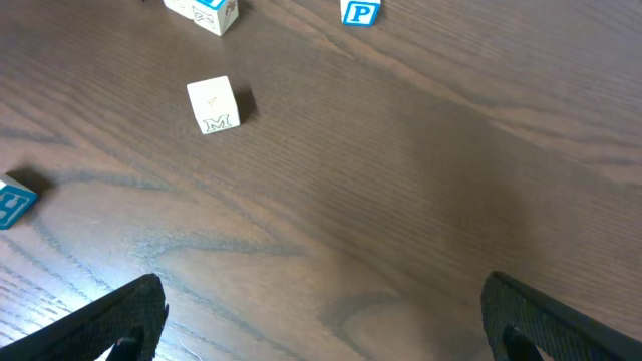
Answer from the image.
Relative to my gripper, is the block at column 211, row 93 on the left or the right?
left
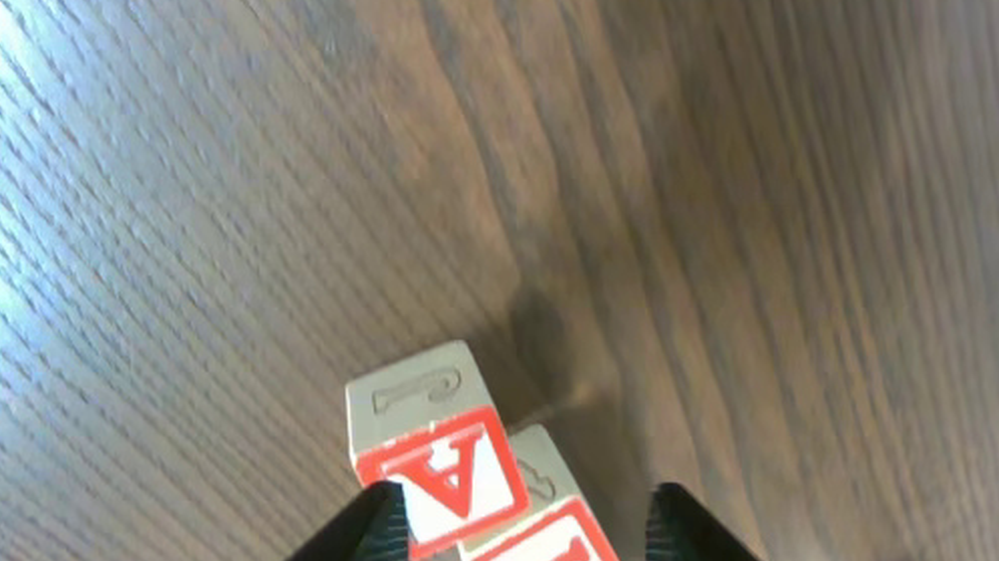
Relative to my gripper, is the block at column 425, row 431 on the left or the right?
left
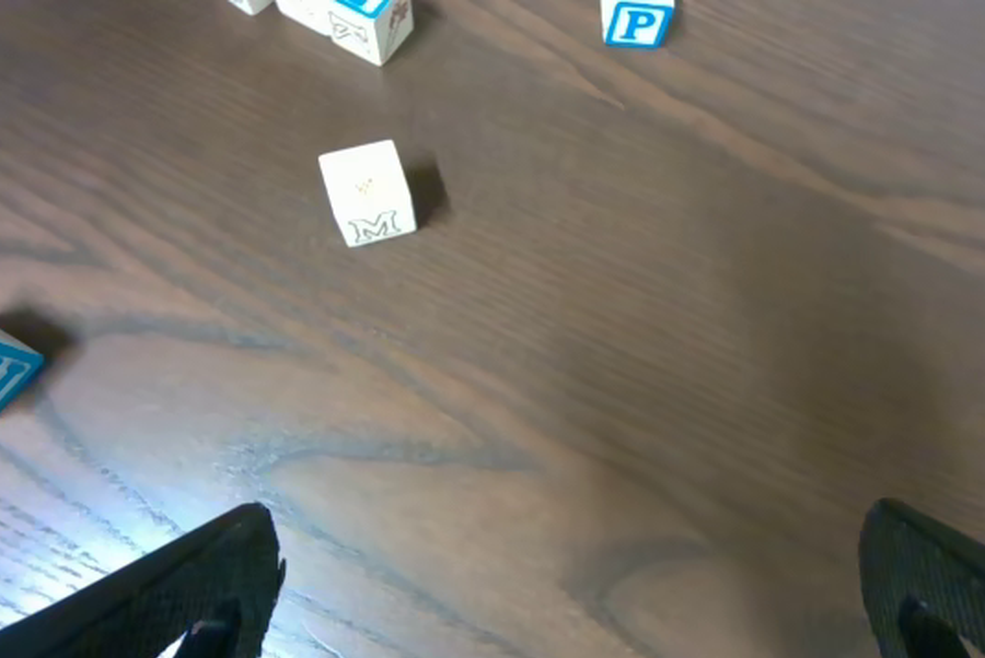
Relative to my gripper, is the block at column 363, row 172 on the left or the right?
left
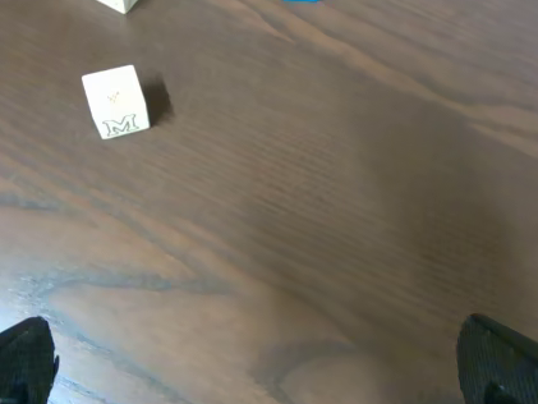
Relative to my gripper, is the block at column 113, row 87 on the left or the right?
left
